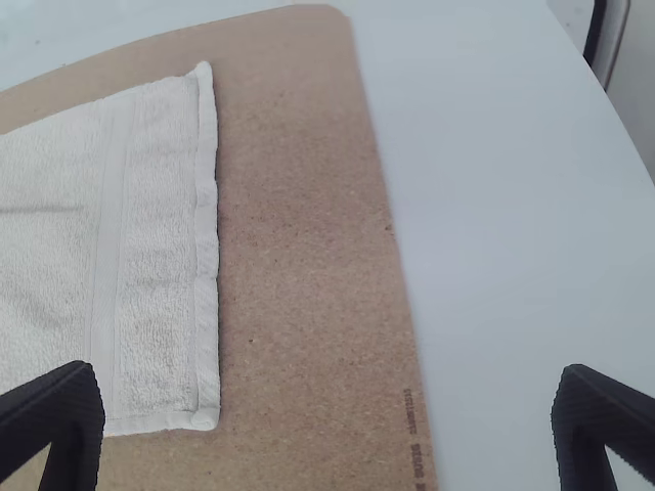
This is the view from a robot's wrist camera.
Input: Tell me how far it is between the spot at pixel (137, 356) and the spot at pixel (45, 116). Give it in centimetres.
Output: Approximately 25.7 centimetres
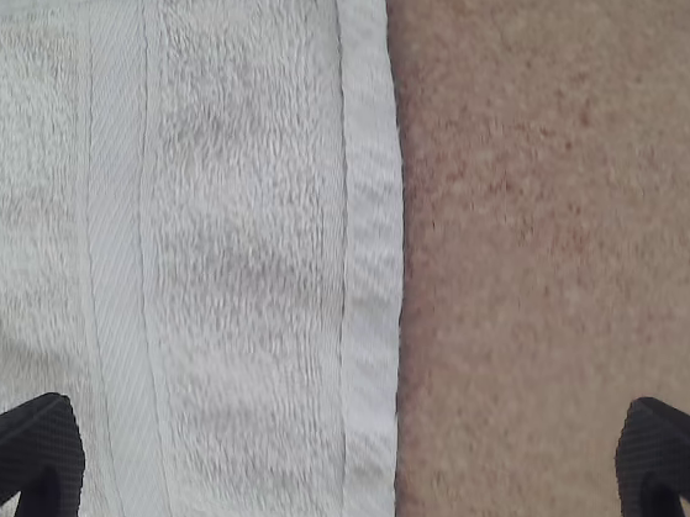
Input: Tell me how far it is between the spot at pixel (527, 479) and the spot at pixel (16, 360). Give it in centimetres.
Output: Approximately 15.6 centimetres
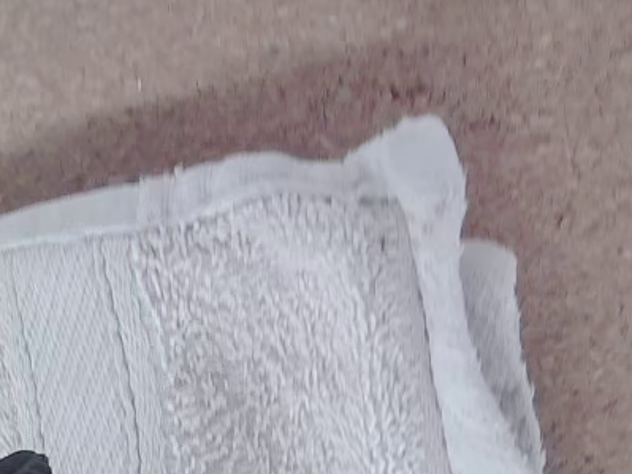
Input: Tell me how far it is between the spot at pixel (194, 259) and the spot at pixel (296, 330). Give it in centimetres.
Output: Approximately 2.2 centimetres
